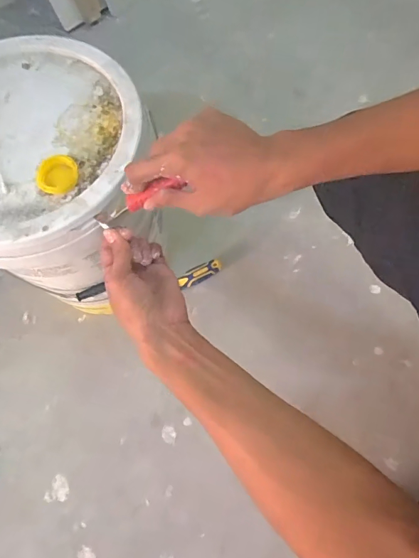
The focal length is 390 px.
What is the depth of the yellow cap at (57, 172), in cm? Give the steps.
Endpoints: (35, 175), (79, 175)
Real span ≈ 4.8 cm
Span in pixels = 79 − 35 = 44 px
Depth = focal length × real span / span in pixels = 390 × 4.8 / 44 = 42.5 cm
